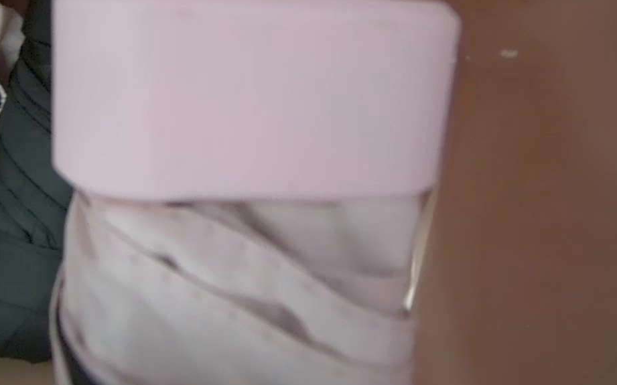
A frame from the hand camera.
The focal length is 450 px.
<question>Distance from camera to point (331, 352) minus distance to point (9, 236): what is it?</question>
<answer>roughly -107 mm</answer>
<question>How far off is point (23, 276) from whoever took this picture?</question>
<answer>roughly 175 mm</answer>
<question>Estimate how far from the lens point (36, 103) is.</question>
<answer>roughly 159 mm</answer>
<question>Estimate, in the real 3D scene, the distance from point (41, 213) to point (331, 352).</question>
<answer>roughly 155 mm</answer>
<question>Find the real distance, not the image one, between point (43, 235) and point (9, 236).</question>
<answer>roughly 15 mm</answer>
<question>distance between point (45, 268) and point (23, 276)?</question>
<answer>roughly 11 mm</answer>
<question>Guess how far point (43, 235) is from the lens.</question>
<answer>roughly 172 mm</answer>
